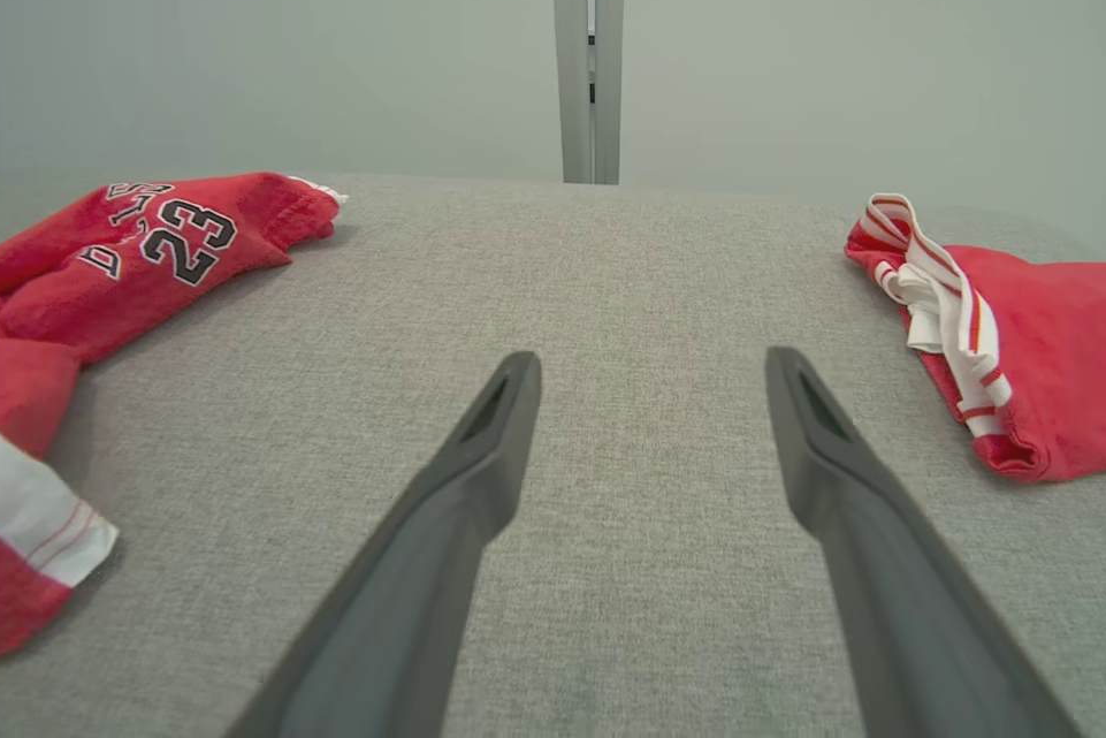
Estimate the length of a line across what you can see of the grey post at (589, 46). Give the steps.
Real size ≈ 7.3 cm
Edge pixels: (557, 46), (620, 46)
Size in pixels = 620 - 557 = 63 px
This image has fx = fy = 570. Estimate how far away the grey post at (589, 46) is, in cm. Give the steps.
Distance from the camera = focal length × real size / size in pixels = 570 × 7.3 / 63 = 66.0 cm
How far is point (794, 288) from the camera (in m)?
0.316
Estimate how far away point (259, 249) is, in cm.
28.8
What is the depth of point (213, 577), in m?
0.175
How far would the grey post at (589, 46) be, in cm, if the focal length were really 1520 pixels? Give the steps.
Distance from the camera = focal length × real size / size in pixels = 1520 × 7.3 / 63 = 176.1 cm
